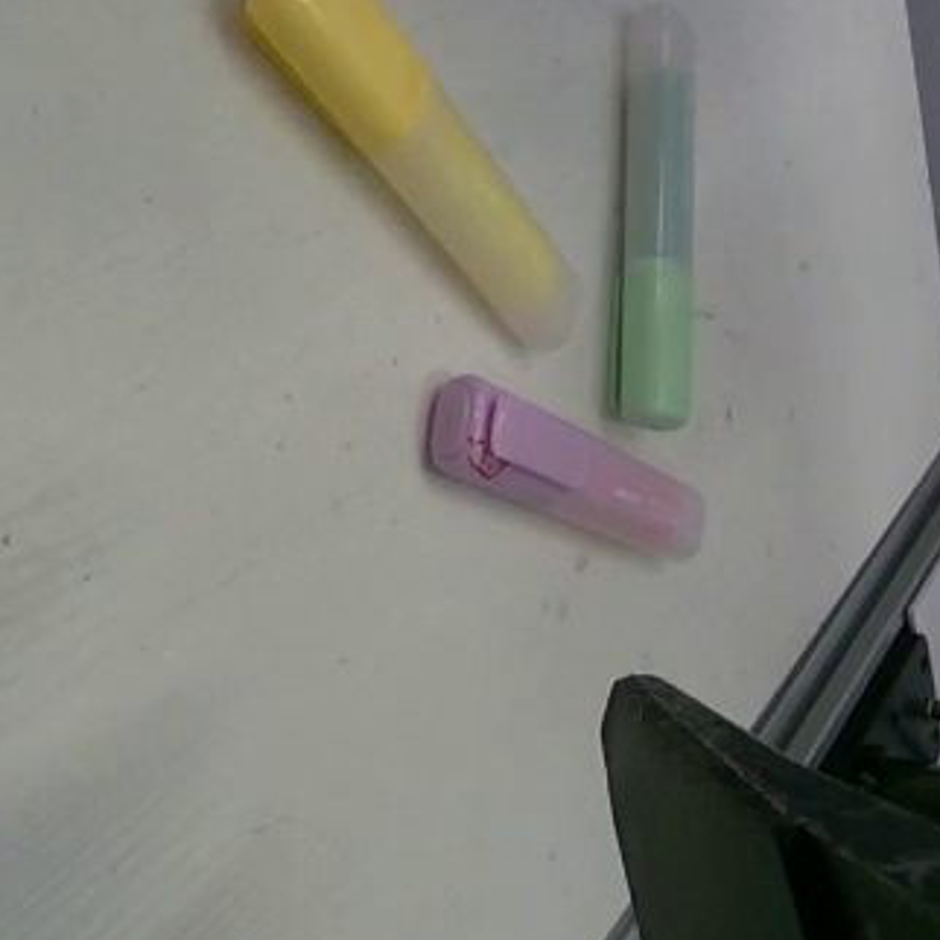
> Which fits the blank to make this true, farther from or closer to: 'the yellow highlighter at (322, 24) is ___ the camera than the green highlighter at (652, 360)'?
closer to
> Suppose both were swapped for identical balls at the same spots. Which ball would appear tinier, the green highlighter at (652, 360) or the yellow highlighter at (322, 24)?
the green highlighter
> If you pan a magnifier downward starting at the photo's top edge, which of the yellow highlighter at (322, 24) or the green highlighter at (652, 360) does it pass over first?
the yellow highlighter
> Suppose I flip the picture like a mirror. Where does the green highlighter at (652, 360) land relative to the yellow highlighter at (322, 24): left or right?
left
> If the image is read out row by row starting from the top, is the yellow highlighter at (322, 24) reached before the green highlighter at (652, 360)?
yes
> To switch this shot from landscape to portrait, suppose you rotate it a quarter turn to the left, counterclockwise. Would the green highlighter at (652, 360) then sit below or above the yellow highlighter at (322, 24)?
above
